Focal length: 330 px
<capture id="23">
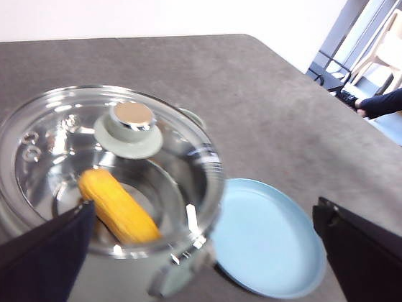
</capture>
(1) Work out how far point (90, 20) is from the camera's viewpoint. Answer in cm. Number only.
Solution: 77
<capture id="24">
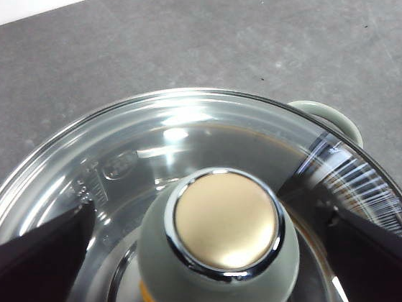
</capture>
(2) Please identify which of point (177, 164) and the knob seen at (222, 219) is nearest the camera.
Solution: knob seen at (222, 219)
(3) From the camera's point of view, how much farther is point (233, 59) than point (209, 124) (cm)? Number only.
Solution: 22
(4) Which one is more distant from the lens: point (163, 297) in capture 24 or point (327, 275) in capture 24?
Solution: point (327, 275) in capture 24
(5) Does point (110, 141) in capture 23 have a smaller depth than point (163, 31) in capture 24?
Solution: Yes.
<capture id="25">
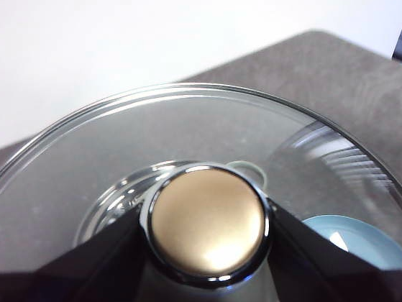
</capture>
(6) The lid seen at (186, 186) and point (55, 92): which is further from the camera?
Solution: point (55, 92)
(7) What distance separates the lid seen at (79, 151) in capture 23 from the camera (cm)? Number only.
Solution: 42
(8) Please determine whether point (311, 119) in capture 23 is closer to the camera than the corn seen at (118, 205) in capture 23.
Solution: No.
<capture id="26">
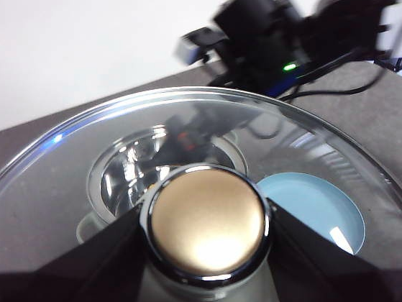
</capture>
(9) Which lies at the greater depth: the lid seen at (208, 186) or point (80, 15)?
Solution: point (80, 15)
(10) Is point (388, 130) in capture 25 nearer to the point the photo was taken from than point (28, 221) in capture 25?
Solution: No.
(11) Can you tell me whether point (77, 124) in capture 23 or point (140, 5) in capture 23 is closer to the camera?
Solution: point (77, 124) in capture 23
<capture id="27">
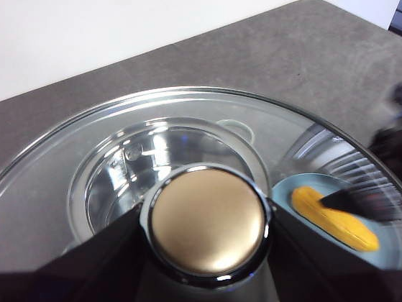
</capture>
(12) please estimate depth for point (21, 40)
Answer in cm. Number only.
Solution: 66
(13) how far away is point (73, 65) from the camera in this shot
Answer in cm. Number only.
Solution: 75
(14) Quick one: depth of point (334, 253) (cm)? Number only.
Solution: 9
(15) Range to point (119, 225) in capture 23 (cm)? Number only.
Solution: 32
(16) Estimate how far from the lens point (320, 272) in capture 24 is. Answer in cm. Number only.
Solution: 24
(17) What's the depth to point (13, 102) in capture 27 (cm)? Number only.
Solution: 71
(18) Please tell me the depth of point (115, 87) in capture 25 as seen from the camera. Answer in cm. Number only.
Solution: 78
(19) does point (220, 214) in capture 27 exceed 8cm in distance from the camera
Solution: Yes.
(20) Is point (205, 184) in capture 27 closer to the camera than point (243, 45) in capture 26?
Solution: Yes.
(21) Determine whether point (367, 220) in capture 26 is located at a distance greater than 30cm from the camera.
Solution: Yes.
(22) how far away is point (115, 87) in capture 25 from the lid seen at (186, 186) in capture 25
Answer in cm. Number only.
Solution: 72
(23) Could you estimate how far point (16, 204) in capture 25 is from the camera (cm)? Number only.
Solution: 19
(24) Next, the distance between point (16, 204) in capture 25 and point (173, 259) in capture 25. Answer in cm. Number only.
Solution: 14
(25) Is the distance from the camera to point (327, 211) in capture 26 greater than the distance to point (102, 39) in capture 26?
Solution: No.
